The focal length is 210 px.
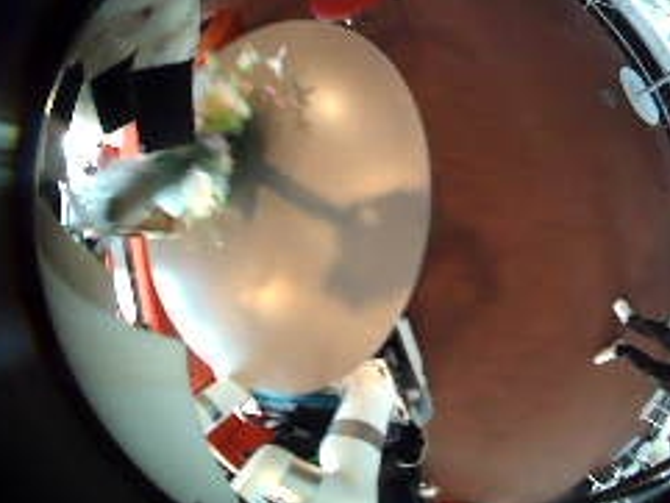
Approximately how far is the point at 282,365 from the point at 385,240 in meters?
0.337

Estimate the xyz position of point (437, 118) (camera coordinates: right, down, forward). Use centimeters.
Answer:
(55.3, -76.3, 92.6)

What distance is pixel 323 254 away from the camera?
1.163 feet

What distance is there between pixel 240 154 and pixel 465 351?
135.8cm

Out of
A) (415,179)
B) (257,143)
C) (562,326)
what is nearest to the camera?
(415,179)

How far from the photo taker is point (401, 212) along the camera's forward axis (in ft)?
0.967

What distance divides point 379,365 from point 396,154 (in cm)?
41.8

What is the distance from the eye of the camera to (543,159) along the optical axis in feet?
2.284

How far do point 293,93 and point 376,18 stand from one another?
5.325ft

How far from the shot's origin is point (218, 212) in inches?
17.61

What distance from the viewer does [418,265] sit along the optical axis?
0.965 ft

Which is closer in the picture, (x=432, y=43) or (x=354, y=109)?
(x=354, y=109)

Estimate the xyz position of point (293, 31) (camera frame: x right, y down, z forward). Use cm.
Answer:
(-15.3, -49.3, 33.7)

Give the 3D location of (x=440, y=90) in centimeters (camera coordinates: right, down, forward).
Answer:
(57.4, -96.1, 88.5)

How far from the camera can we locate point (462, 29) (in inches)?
28.72

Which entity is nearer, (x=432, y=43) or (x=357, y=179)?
(x=357, y=179)

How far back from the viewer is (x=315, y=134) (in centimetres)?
33.7

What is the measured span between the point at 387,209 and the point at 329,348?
262mm

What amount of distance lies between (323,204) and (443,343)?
1.126m

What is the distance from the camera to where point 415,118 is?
26.7 cm

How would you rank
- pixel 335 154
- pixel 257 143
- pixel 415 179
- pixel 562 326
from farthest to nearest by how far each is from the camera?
pixel 562 326 > pixel 257 143 > pixel 335 154 > pixel 415 179

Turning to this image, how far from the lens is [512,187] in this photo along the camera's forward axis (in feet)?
2.650

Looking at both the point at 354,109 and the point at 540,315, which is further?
the point at 540,315
